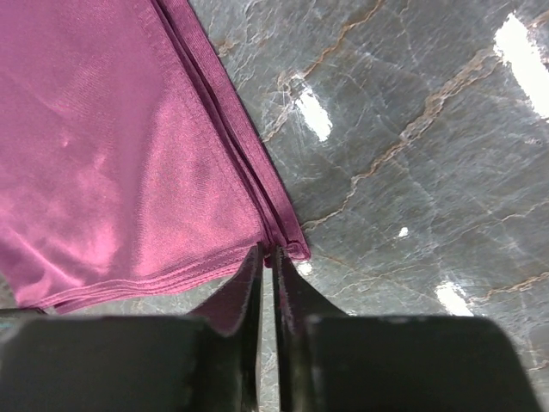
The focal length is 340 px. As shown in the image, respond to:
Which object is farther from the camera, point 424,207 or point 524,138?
point 424,207

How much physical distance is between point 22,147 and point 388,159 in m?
0.19

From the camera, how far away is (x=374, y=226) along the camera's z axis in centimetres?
13.1

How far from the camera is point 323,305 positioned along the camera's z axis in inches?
3.28

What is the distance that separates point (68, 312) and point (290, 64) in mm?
257

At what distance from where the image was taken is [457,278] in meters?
0.13

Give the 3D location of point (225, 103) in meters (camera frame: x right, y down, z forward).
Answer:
(-0.019, -0.039, 0.128)

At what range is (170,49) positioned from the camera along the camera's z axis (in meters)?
0.12

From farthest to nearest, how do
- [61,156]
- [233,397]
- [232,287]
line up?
[61,156] → [232,287] → [233,397]

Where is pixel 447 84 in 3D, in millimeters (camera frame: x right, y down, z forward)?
(51, -36, 99)

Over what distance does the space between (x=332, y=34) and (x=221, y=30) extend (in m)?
0.04

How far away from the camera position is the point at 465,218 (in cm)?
11.6

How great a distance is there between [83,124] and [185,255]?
81 mm

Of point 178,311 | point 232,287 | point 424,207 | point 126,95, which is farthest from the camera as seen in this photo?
point 178,311

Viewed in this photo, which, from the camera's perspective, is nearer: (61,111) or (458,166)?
(458,166)

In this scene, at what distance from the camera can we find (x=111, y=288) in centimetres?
21.8

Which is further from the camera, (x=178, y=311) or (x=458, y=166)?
(x=178, y=311)

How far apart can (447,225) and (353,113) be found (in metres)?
0.05

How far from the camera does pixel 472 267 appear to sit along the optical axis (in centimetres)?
12.4

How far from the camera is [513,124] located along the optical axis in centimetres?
9.7

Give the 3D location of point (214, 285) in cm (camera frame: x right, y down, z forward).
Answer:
(-3.3, 4.4, 18.5)

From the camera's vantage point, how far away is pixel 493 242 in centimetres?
11.7
